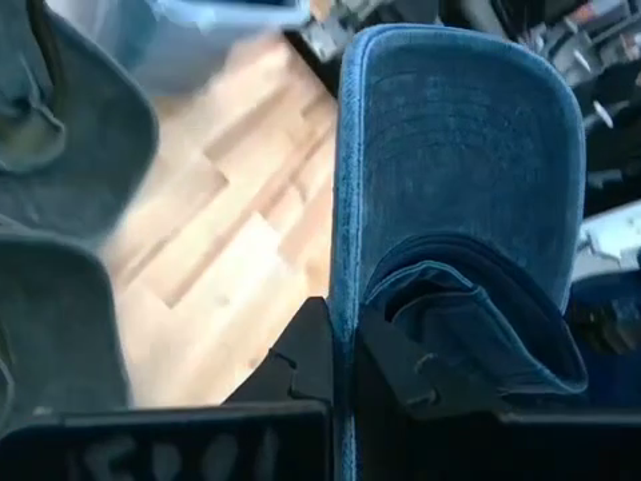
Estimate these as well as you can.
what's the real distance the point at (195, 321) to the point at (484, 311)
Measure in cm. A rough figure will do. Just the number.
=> 28
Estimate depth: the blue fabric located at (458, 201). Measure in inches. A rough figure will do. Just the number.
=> 7
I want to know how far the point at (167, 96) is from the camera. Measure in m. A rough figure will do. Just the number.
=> 0.45
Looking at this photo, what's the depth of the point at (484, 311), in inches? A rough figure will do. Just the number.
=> 7
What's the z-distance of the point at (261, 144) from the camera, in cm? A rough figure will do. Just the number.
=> 52
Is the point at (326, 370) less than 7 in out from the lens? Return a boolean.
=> true
